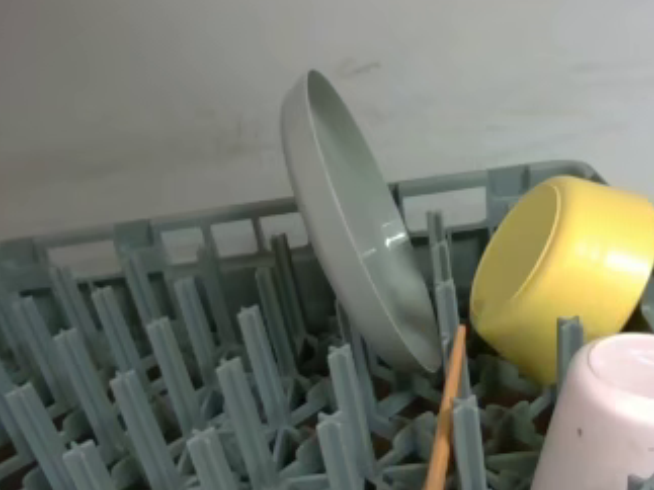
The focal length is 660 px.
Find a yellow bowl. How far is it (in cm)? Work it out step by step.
Position in the image: (565, 266)
Edges: (517, 365), (606, 186)
Apparent span = √((606 − 517)² + (365 − 186)²) = 200 px
Actual span ≈ 10.3 cm
Depth = focal length × actual span / apparent span = 660 × 10.3 / 200 = 34.0 cm
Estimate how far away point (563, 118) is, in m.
0.559
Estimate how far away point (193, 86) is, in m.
0.553
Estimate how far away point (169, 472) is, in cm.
34.0
